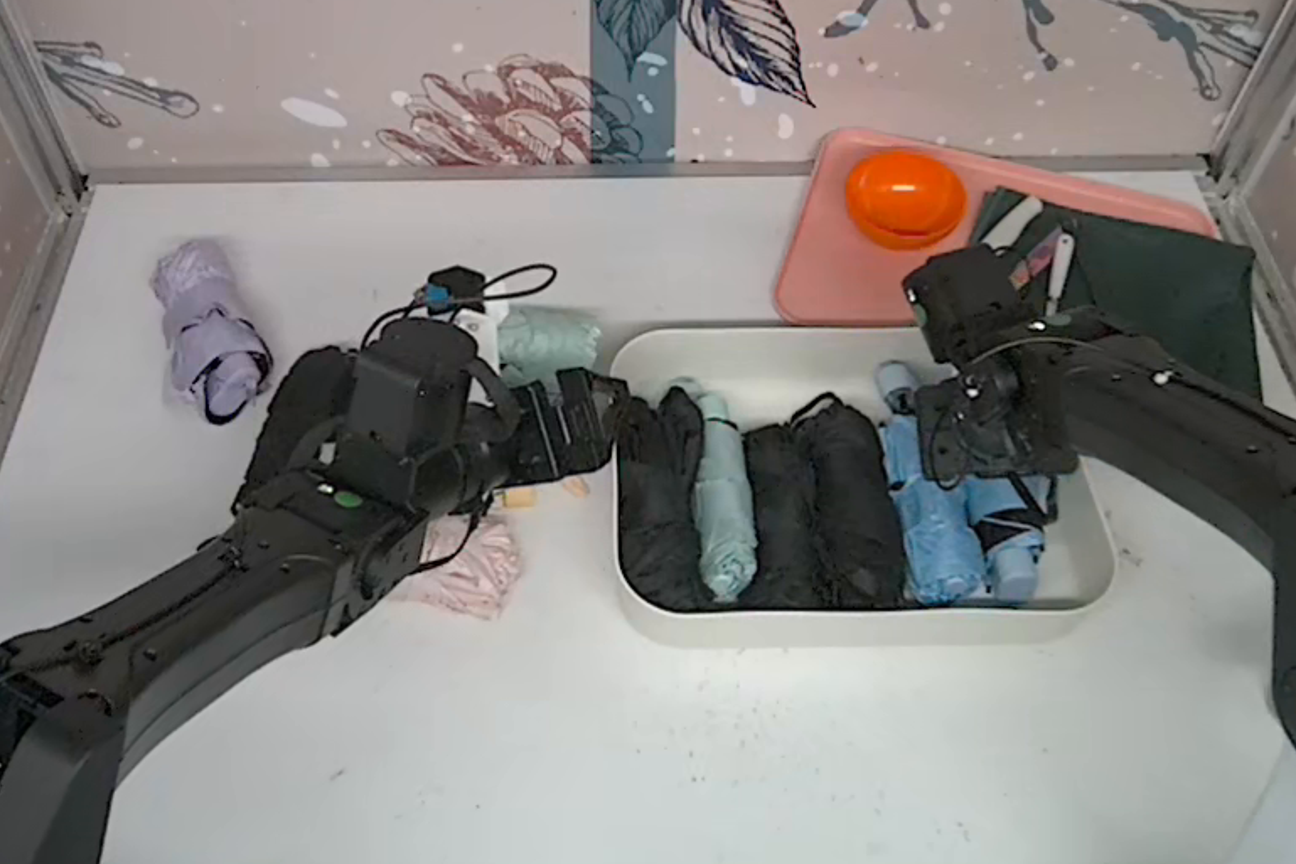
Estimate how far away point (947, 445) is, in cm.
87.0
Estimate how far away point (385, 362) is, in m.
0.670
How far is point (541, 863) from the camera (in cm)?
82.7
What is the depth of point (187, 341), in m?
1.061
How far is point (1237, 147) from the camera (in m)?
1.235
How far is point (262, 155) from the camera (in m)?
1.263
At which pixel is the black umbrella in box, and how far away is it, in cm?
(656, 502), 92.6 cm
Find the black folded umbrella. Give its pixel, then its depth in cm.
(796, 524), 92.4 cm
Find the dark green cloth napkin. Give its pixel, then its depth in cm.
(1195, 297), 110.5 cm
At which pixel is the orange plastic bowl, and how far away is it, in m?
(895, 202), 1.150 m
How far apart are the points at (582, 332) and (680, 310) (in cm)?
12.5
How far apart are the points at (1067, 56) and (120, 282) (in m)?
0.942
